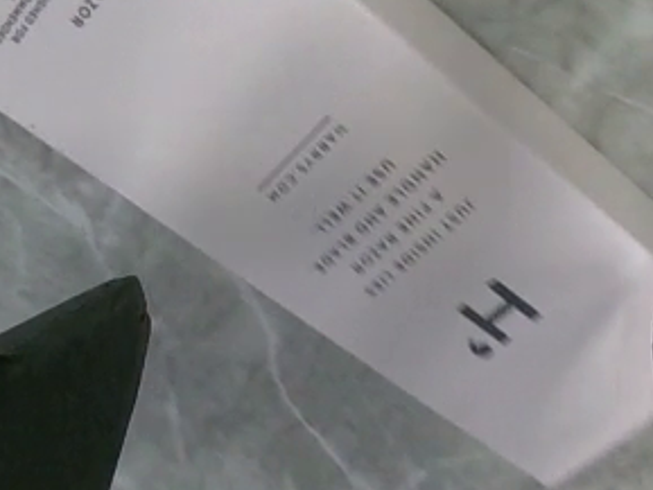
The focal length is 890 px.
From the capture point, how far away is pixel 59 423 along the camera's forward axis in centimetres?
12.1

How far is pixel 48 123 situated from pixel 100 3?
0.080ft

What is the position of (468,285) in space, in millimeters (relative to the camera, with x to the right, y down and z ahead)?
(27, 7, 164)

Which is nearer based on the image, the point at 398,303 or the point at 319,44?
the point at 319,44

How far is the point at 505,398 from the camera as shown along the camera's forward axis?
17.9 cm

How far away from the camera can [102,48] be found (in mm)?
145

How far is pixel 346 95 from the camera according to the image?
14.5 centimetres

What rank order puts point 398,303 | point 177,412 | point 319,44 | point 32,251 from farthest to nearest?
point 177,412 > point 32,251 > point 398,303 > point 319,44

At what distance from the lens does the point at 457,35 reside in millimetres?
166

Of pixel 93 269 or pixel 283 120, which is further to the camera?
pixel 93 269

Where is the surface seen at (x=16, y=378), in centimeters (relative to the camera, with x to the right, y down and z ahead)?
(-3.6, 1.5, 10.9)

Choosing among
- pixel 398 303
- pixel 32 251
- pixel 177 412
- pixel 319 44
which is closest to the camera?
pixel 319 44

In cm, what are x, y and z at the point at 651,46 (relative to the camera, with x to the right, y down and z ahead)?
(6.5, -3.9, 16.9)

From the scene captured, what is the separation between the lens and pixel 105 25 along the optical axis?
0.14m

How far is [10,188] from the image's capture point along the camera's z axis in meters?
0.20

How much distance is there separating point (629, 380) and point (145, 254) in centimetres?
11.1

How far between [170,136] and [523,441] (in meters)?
0.10

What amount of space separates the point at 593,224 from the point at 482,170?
2.3cm

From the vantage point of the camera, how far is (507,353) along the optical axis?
0.564ft

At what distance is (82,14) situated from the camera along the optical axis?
143 millimetres

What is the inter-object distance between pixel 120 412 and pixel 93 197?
7.2cm
